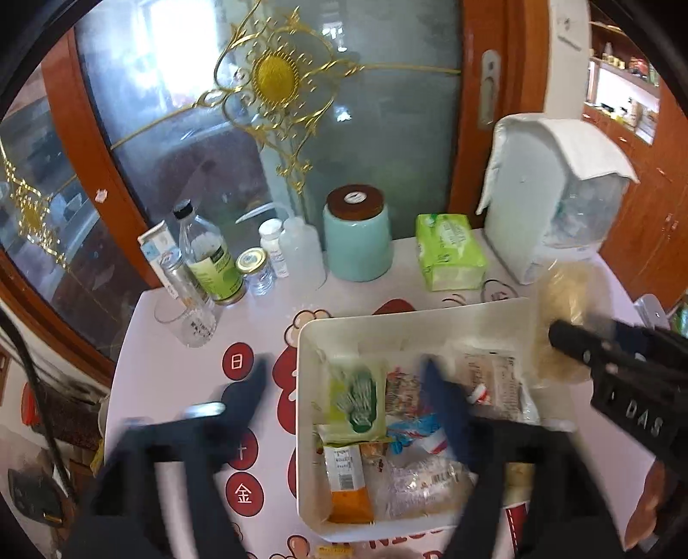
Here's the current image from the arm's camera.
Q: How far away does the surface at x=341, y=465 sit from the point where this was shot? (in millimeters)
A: I'd estimate 246mm.
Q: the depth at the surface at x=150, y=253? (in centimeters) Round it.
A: Its depth is about 40cm.
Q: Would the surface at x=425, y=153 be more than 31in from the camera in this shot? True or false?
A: False
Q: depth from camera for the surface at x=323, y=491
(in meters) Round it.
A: About 0.24m.
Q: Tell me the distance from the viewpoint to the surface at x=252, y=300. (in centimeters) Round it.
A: It's about 45cm away.
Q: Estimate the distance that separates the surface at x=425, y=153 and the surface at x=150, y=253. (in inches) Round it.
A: 21in or so.
